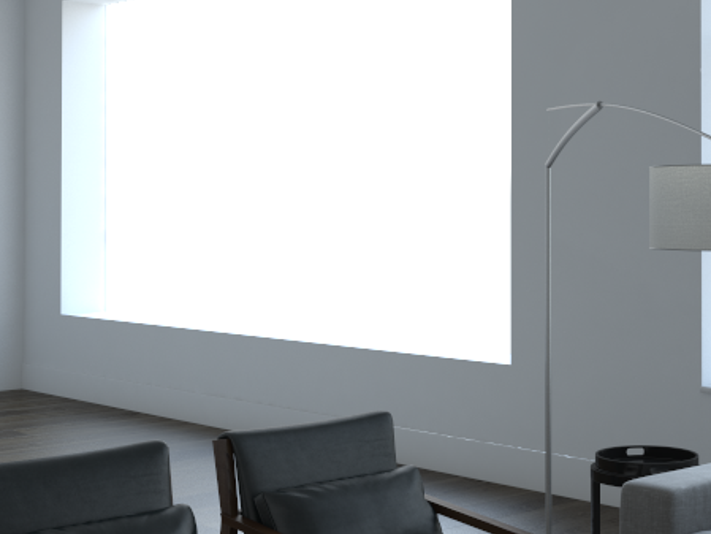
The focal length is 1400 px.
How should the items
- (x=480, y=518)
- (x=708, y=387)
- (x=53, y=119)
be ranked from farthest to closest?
(x=53, y=119), (x=708, y=387), (x=480, y=518)

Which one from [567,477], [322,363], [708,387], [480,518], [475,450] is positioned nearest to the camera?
[480,518]

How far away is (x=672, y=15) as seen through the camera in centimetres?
606

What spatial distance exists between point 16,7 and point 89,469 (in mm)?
7491

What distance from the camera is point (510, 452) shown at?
691cm

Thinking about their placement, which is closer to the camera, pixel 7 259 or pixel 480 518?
pixel 480 518

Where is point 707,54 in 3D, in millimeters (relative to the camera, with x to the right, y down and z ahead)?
(1530, -923, 5972)

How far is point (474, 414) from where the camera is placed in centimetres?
712

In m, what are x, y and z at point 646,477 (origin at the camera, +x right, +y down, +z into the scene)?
(0.90, 0.65, 4.30)

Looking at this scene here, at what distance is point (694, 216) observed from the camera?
323 centimetres

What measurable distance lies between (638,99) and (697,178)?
10.1 feet

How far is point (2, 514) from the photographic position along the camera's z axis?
3.78 meters

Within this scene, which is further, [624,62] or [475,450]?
[475,450]

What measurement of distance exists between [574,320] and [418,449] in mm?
1307

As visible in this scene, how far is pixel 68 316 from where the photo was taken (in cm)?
1038

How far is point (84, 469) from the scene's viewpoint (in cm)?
395

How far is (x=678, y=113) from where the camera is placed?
6.05 metres

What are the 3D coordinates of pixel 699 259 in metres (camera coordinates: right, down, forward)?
(1.49, -0.03, 5.99)

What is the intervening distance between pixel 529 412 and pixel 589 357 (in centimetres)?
49

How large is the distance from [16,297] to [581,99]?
5759 millimetres

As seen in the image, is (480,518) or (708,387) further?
(708,387)

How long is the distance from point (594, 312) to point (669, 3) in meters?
1.46

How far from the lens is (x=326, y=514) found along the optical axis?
419 cm
